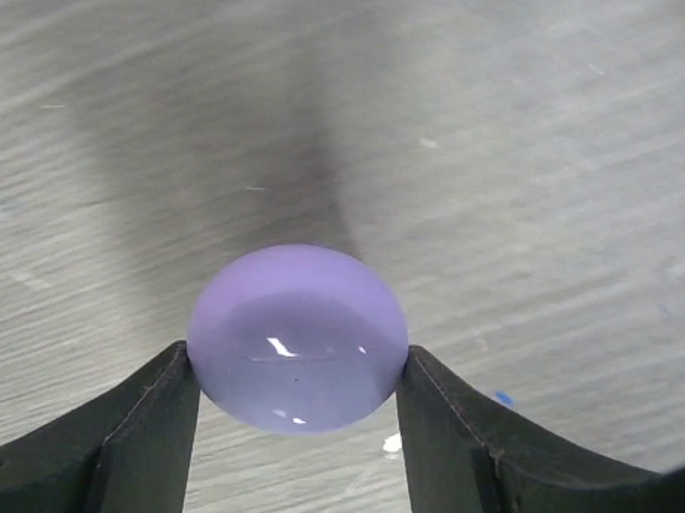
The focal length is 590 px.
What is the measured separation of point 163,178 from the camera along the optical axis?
0.522 feet

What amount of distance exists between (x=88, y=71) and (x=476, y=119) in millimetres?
101

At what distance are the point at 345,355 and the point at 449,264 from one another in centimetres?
6.3

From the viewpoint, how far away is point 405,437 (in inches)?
5.36

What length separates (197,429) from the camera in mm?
187

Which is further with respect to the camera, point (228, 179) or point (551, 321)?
point (551, 321)

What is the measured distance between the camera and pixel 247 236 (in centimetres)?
16.6

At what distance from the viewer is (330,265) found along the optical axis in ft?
0.397

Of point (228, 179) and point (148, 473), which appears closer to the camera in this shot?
point (148, 473)

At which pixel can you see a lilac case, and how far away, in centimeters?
(295, 339), 11.8 centimeters

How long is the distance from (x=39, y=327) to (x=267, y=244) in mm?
74

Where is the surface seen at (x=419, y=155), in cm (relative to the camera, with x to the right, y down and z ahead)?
(2.0, -2.7, 16.2)

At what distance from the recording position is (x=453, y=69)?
15.5 centimetres

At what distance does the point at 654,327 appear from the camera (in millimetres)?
185

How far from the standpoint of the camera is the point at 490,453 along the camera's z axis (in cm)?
8.0

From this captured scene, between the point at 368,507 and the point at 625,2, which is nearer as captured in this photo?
the point at 625,2

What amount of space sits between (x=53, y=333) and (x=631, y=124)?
0.174 m

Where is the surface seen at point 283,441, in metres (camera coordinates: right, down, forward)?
(-0.019, 0.061, 0.191)
